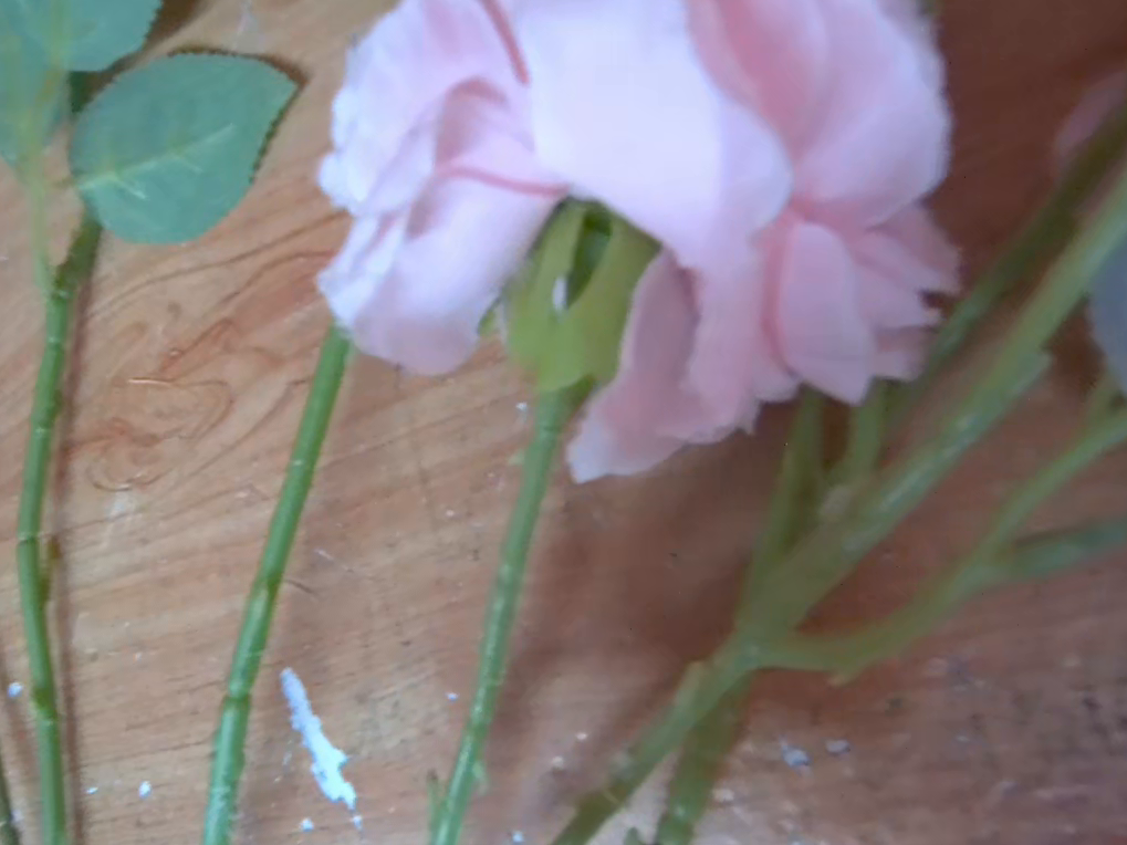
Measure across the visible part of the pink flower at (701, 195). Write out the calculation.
Physical size: about 6.7 cm
Edges: (394, 10), (923, 328)
Size in the image = sqrt((923 - 394)^2 + (328 - 10)^2) = 617 px
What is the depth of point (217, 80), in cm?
15.7
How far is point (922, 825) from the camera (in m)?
0.11
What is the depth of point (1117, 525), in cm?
10.0
